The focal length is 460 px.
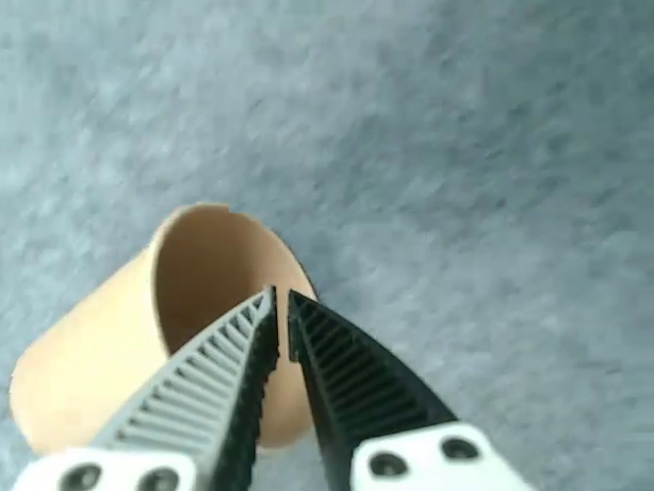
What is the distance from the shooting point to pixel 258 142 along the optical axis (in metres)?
0.15

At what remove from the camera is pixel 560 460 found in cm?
16.4

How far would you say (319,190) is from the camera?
0.15 meters

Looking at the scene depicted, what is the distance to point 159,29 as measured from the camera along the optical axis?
0.467 feet

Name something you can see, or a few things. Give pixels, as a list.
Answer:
- plain tan paper cup (123, 348)

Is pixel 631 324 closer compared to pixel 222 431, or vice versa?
pixel 222 431

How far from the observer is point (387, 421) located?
0.279 ft

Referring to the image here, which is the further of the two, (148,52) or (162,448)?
(148,52)

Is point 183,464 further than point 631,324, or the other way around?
point 631,324

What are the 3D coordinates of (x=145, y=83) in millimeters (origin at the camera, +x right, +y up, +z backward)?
(-54, 50, -148)

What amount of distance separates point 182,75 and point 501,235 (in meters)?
0.11

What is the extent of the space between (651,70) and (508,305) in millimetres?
77

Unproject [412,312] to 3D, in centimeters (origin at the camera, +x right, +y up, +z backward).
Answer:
(3.3, -2.4, -15.8)

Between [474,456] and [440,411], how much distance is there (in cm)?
1.2

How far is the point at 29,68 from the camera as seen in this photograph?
153mm

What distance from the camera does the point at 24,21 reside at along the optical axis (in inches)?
5.84

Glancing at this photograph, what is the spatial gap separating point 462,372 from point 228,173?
0.343ft

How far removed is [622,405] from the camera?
154mm
